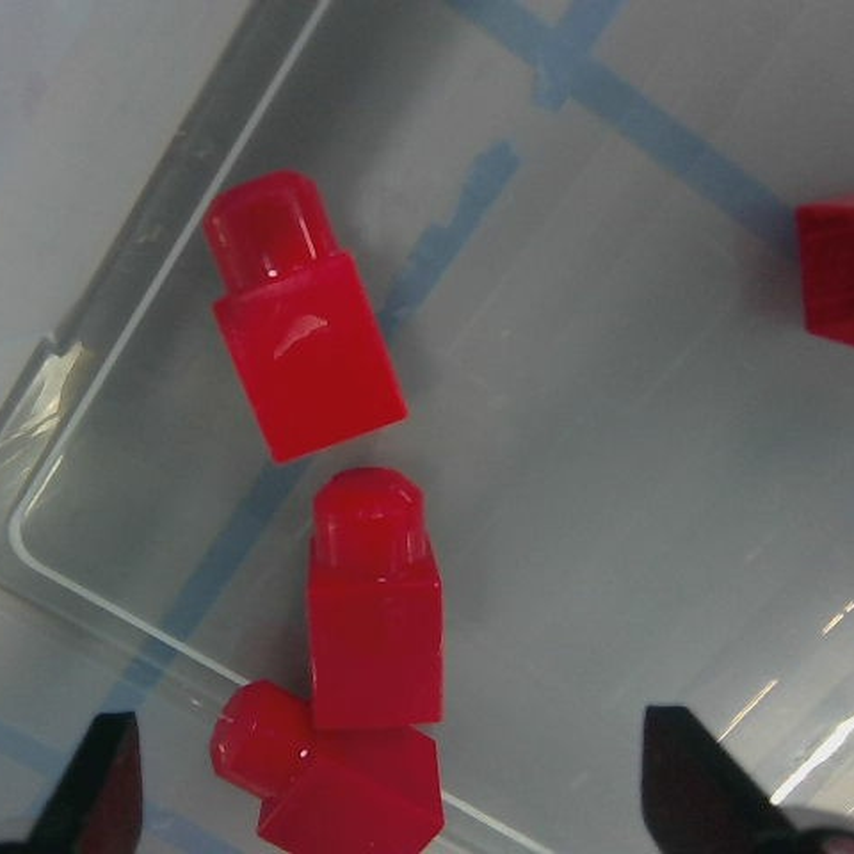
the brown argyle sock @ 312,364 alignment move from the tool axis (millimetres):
can't see any brown argyle sock
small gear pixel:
small gear not found
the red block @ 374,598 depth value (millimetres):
191
